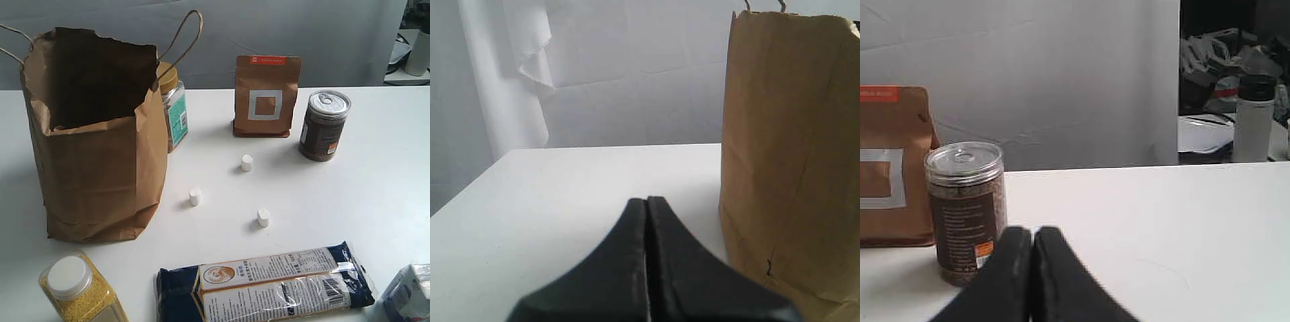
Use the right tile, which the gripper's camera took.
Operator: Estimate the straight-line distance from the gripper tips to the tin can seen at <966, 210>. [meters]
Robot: 0.336 m.
